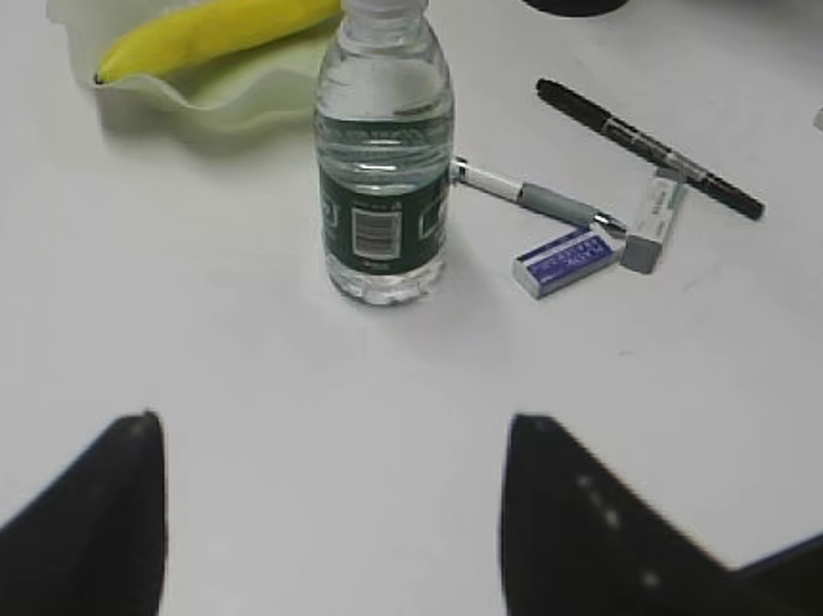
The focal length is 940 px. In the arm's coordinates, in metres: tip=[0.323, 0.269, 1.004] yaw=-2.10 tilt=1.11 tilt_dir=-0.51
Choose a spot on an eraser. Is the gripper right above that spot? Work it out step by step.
Eraser: pixel (554, 264)
Where the gripper would land: below the image
Error right in the image ≈ 0.102 m
Error up in the image ≈ 0.234 m
Image right, in the arm's axes = (cos(yaw), sin(yaw)) = (cos(-2.10), sin(-2.10)) = (-0.505, -0.863)
Image up, in the arm's axes = (-sin(yaw), cos(yaw)) = (0.863, -0.505)
Move = error right × image right + error up × image up = 0.102 × (-0.505, -0.863) + 0.234 × (0.863, -0.505) = (0.150, -0.206) m
Goal = tip + move = (0.323, 0.269) + (0.150, -0.206) = (0.473, 0.063) m
Distance to move = √(0.150² + (-0.206)²) = 0.255 m
Lined up (within 0.02 m)? 0.255 ≥ 0.02, so no
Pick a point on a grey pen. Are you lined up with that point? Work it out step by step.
Grey pen: pixel (529, 196)
Where the gripper would land: below the image
Error right in the image ≈ 0.098 m
Error up in the image ≈ 0.283 m
Image right, in the arm's axes = (cos(yaw), sin(yaw)) = (cos(-2.10), sin(-2.10)) = (-0.505, -0.863)
Image up, in the arm's axes = (-sin(yaw), cos(yaw)) = (0.863, -0.505)
Move = error right × image right + error up × image up = 0.098 × (-0.505, -0.863) + 0.283 × (0.863, -0.505) = (0.195, -0.227) m
Goal = tip + move = (0.323, 0.269) + (0.195, -0.227) = (0.518, 0.042) m
Distance to move = √(0.195² + (-0.227)²) = 0.299 m
Lined up (within 0.02 m)? 0.299 ≥ 0.02, so no
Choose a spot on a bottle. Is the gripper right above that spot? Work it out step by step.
Bottle: pixel (383, 102)
Where the gripper would land: below the image
Error right in the image ≈ 0.020 m
Error up in the image ≈ 0.226 m
Image right, in the arm's axes = (cos(yaw), sin(yaw)) = (cos(-2.10), sin(-2.10)) = (-0.505, -0.863)
Image up, in the arm's axes = (-sin(yaw), cos(yaw)) = (0.863, -0.505)
Move = error right × image right + error up × image up = 0.020 × (-0.505, -0.863) + 0.226 × (0.863, -0.505) = (0.185, -0.131) m
Goal = tip + move = (0.323, 0.269) + (0.185, -0.131) = (0.508, 0.138) m
Distance to move = √(0.185² + (-0.131)²) = 0.227 m
Lined up (within 0.02 m)? 0.227 ≥ 0.02, so no
